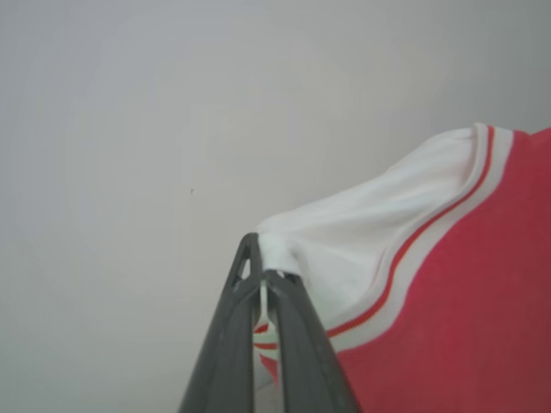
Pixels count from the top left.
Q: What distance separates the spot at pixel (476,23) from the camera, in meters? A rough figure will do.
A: 0.33
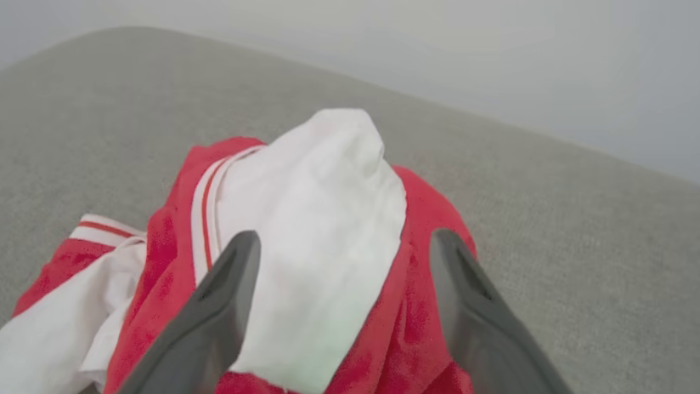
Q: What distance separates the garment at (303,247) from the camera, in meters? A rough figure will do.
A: 0.15
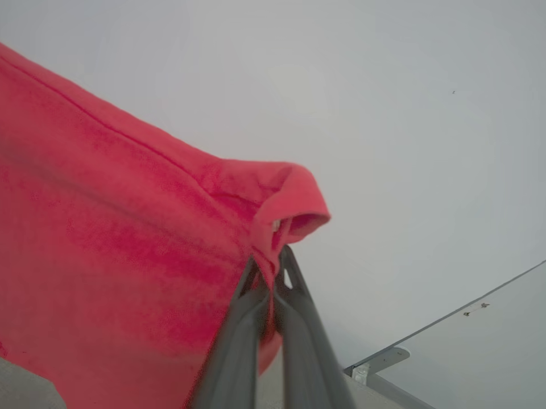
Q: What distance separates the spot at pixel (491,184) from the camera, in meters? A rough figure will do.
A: 0.31
